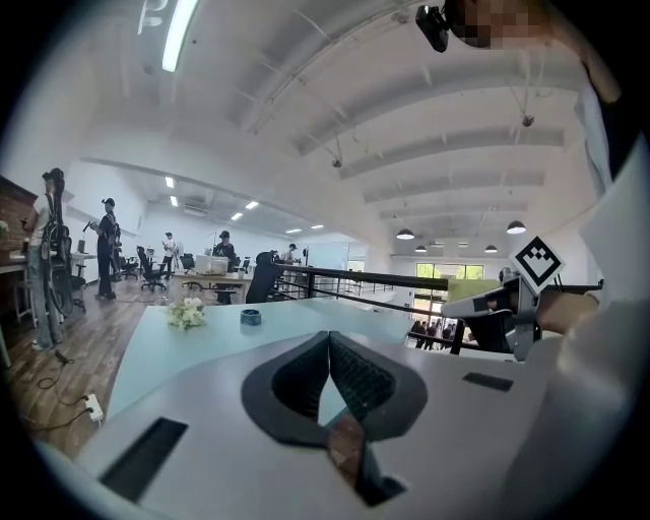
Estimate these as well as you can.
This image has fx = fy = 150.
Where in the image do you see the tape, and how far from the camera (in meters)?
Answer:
<250, 317>, 0.56 m
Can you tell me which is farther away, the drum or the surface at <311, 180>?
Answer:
not found
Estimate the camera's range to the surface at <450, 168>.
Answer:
2.87 m
